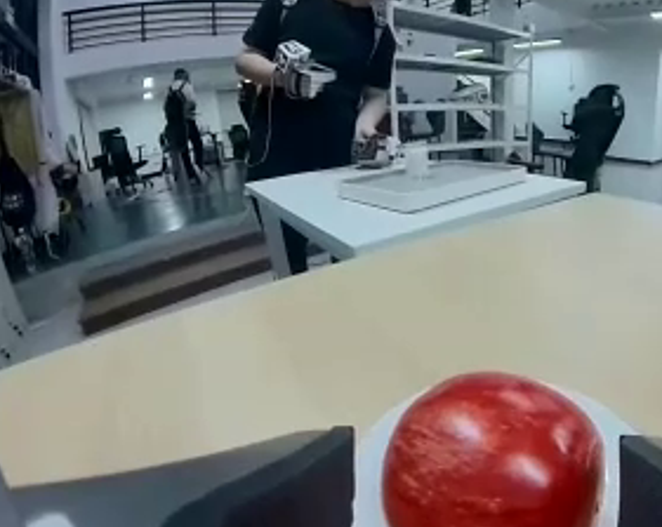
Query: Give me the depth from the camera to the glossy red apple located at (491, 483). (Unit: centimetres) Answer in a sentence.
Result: I'd estimate 7.6 centimeters.
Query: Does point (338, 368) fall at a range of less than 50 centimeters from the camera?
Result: Yes.
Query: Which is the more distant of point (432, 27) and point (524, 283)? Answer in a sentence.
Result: Point (432, 27) is deeper.
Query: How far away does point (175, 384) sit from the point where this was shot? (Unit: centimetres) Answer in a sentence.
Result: It's roughly 29.4 centimeters from the lens.
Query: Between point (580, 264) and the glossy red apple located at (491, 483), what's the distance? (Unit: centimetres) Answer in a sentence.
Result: It's about 33.9 centimeters.
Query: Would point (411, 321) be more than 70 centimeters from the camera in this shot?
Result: No.
